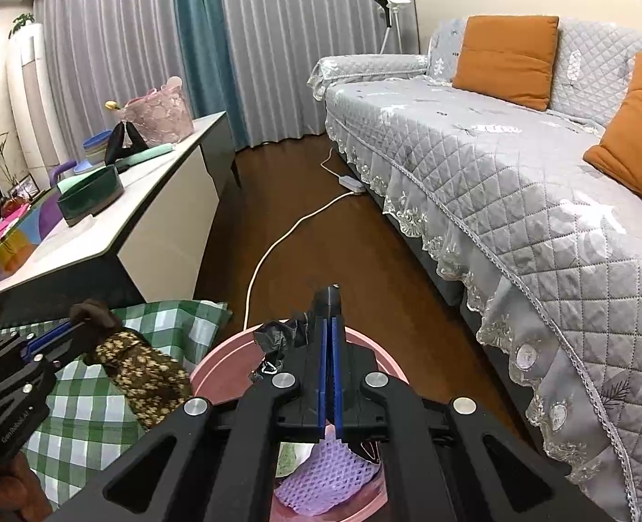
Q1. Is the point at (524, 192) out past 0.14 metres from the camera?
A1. Yes

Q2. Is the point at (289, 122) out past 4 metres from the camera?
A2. No

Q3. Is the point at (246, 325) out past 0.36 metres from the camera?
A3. Yes

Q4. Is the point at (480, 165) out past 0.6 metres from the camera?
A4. No

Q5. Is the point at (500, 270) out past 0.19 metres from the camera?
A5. Yes

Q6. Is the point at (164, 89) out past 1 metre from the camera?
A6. No

